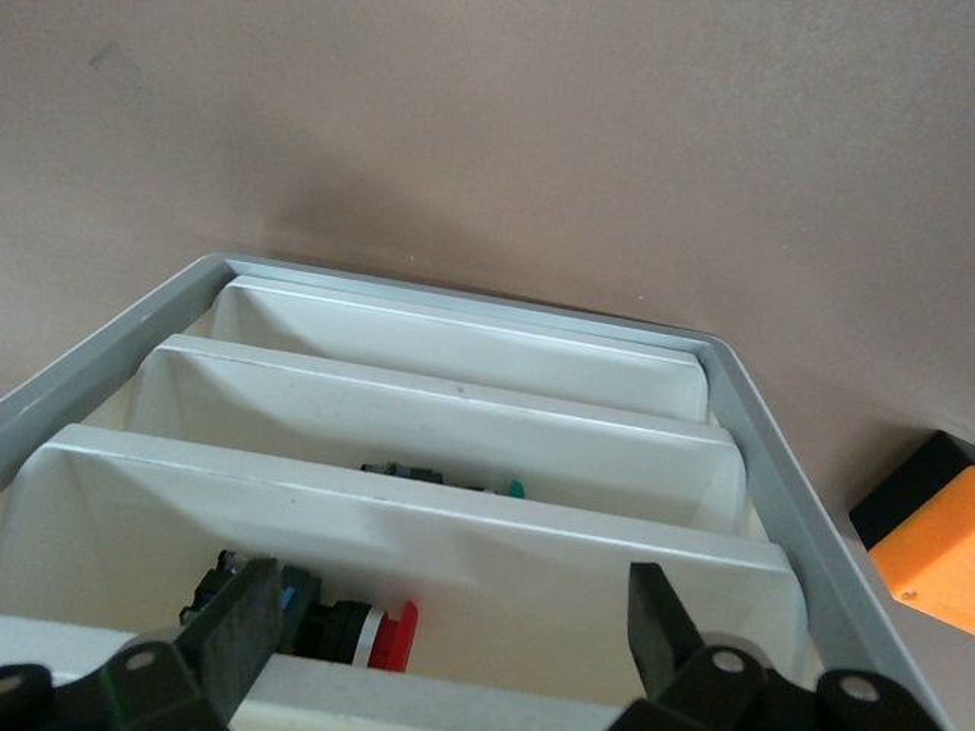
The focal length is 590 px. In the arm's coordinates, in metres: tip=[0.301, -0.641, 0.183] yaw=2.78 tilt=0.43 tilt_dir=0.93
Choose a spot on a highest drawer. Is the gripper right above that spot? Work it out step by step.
Highest drawer: pixel (488, 708)
Spot straight below the gripper: (455, 595)
Offset right in the picture ≈ 0.013 m
Offset up in the picture ≈ -0.005 m
Picture right, in the arm's axes = (cos(yaw), sin(yaw)) = (cos(2.78), sin(2.78)) = (-0.935, 0.354)
Picture up, in the arm's axes = (-sin(yaw), cos(yaw)) = (-0.354, -0.935)
Move = offset right × picture right + offset up × picture up = 0.013 × (-0.935, 0.354) + (-0.005) × (-0.354, -0.935) = (-0.010, 0.009) m
New position = tip + move = (0.301, -0.641) + (-0.010, 0.009) = (0.291, -0.632) m
Distance to move = √((-0.010)² + 0.009²) = 0.013 m
Lined up (within 0.02 m)? 0.013 < 0.02, so yes
